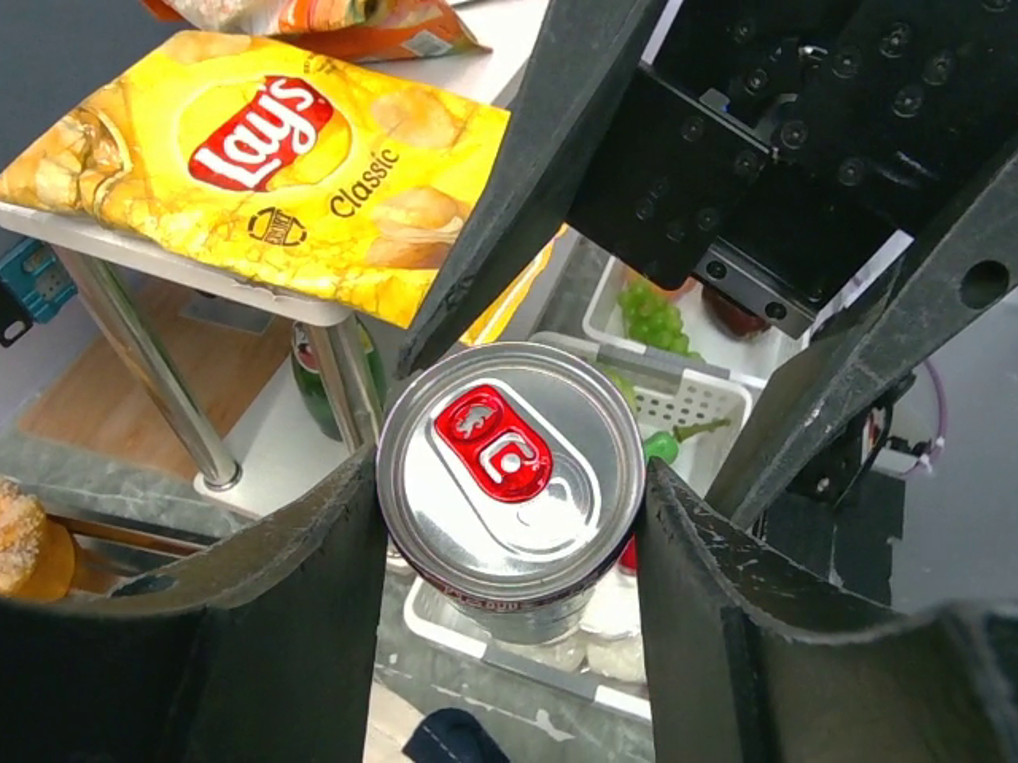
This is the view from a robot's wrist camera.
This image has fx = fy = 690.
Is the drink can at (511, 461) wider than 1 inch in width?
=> Yep.
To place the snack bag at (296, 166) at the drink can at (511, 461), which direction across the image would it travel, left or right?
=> Right.
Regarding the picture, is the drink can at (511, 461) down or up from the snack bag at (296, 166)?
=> Down.
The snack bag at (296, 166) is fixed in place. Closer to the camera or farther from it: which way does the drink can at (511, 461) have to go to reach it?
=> Farther.
